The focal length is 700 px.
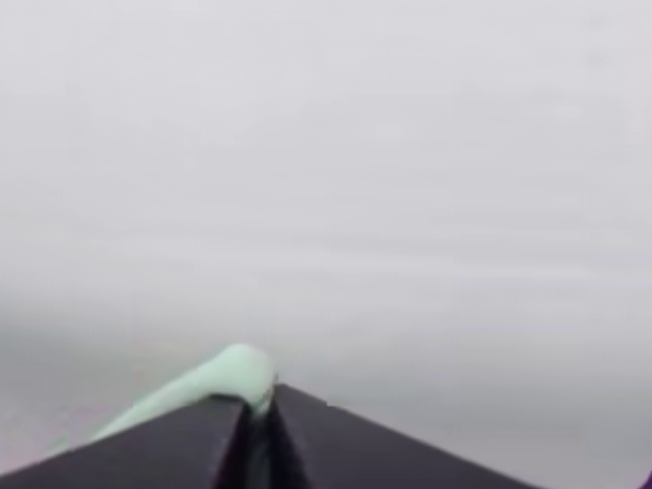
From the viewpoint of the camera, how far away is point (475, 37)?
41.5cm

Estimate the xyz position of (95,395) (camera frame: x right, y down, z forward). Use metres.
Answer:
(-0.205, 0.137, 0.590)

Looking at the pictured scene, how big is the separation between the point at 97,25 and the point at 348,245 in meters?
0.237

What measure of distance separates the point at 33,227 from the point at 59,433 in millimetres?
217

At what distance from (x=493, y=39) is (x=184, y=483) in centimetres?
40.3

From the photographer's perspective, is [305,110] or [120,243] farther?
[120,243]

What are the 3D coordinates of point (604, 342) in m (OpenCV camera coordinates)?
(0.206, 0.072, 0.479)

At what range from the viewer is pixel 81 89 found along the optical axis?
18.82 inches

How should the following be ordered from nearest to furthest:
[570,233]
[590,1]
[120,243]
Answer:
[590,1], [570,233], [120,243]

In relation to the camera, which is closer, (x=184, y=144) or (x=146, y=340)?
(x=184, y=144)

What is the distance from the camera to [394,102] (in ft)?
1.449

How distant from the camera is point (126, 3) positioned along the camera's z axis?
446 mm

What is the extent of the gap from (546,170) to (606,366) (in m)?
0.161

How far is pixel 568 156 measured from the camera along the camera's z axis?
0.433 m

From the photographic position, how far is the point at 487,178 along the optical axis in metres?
0.450

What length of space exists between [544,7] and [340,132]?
15.7cm

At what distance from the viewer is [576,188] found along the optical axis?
0.440 meters

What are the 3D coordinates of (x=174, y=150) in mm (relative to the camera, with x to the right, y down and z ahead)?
(-107, -67, 484)

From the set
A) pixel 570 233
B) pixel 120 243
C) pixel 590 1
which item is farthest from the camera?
pixel 120 243

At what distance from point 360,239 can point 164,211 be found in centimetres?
14.6

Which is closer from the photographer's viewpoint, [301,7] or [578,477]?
[301,7]

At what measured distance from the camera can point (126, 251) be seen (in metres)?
0.525

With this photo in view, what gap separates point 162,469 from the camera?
6.1 cm
